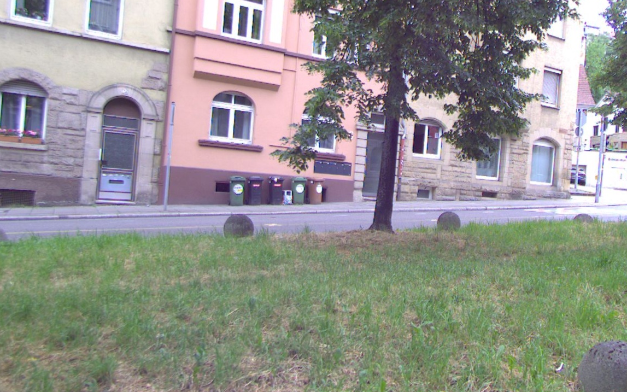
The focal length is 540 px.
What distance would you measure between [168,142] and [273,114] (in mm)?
3609

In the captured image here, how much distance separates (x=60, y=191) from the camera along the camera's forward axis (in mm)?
16314

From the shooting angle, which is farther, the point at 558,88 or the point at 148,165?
the point at 558,88

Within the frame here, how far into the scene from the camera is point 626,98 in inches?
447

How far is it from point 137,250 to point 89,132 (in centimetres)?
1105

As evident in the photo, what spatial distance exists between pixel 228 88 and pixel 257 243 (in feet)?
40.1

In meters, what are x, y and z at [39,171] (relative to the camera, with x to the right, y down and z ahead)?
(-7.67, -0.68, 16.07)

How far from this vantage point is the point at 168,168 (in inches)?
686

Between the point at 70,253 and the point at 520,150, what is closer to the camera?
the point at 70,253

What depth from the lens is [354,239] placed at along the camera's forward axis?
7.78m

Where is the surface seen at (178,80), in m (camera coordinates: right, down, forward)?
(-4.23, -3.52, 17.49)

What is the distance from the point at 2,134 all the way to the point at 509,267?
14.6 meters

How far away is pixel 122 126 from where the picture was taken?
1722 centimetres

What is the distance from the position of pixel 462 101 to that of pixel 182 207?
29.9ft

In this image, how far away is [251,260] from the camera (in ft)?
20.6

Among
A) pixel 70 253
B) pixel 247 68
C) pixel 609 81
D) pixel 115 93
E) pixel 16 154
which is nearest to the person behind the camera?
pixel 70 253

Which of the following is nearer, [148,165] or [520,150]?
[148,165]

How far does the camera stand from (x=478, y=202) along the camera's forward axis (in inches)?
780

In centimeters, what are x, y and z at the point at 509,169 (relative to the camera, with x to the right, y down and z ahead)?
(890, -114, 2366)

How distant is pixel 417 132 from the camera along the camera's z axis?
2544 cm

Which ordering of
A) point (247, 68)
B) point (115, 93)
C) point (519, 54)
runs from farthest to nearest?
point (247, 68)
point (115, 93)
point (519, 54)

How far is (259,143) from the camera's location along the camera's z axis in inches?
731

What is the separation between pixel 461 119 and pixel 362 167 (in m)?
11.6
